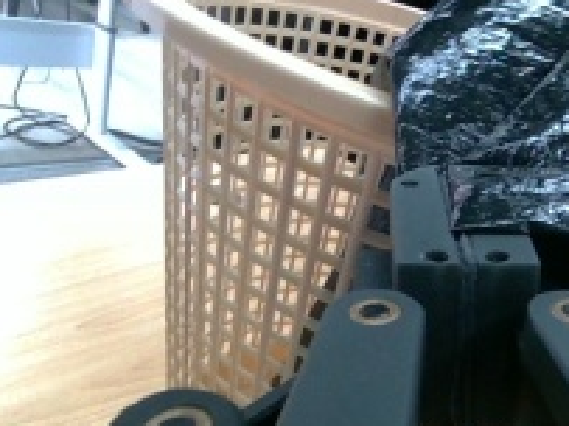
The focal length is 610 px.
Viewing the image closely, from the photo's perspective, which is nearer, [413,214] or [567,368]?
[567,368]

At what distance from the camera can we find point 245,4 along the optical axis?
0.31 meters

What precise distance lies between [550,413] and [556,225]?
3.3 cm

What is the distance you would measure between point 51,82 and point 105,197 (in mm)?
2043

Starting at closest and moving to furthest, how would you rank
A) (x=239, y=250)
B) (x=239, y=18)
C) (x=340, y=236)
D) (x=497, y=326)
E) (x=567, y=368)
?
(x=567, y=368), (x=497, y=326), (x=340, y=236), (x=239, y=250), (x=239, y=18)

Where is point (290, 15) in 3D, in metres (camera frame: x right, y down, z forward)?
(0.005, -0.109, 0.348)

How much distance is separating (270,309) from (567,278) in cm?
11.2

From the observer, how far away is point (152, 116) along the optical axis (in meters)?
2.52

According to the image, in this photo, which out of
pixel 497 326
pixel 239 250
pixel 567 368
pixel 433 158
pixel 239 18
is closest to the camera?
pixel 567 368

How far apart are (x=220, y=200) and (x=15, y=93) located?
2.47 m

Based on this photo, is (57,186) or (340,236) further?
(57,186)

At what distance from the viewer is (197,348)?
0.24 m

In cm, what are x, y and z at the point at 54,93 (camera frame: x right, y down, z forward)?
(-83.2, -44.0, 249.3)

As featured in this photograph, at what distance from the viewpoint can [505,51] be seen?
12.8 cm

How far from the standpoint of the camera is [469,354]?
8.8 cm

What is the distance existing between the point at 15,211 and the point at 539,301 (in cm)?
54.4

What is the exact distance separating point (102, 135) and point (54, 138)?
0.14m

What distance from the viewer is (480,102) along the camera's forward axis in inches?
4.70

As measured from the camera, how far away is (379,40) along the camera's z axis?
0.37 m

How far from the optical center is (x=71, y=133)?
2.25 metres

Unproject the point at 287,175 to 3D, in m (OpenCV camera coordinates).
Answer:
(0.002, -0.010, 0.166)

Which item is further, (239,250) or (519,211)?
(239,250)

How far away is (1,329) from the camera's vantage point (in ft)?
1.39
